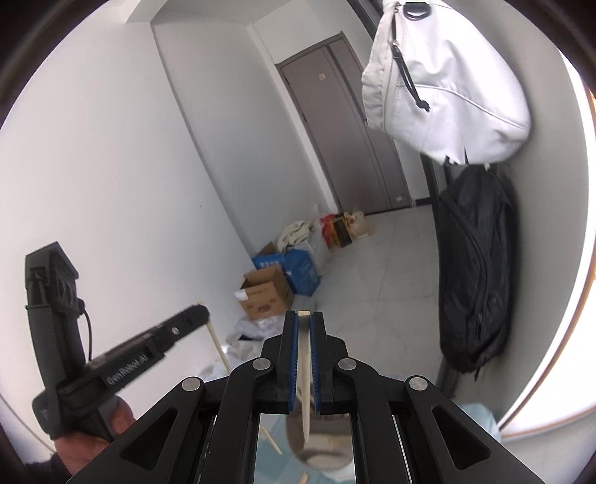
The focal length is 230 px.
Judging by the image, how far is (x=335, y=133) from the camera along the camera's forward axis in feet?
6.820

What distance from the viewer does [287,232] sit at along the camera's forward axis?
1.575 metres

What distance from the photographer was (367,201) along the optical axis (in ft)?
7.799

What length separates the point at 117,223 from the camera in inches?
29.82

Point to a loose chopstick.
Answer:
[270, 439]

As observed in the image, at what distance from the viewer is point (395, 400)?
63 mm

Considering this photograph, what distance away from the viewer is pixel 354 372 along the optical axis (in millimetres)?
72

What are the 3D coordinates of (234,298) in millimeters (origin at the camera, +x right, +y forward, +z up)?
(-415, 1284, -232)

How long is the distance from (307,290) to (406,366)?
0.821m

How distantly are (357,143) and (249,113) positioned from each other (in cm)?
108.9

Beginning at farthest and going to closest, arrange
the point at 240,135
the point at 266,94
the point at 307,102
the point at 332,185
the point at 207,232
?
the point at 332,185 > the point at 307,102 > the point at 266,94 > the point at 240,135 > the point at 207,232

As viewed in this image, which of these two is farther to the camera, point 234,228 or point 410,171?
point 410,171

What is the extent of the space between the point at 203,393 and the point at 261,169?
1763 millimetres

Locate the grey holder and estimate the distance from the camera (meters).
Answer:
[327,452], 0.227 meters

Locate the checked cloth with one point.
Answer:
(480, 420)

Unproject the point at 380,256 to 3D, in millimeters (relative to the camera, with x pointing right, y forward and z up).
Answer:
(544, 1596, 19)

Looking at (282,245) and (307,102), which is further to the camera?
(307,102)

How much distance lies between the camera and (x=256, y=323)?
123.7 centimetres

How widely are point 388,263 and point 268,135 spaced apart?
4.679ft

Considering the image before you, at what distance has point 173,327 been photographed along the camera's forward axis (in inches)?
5.77
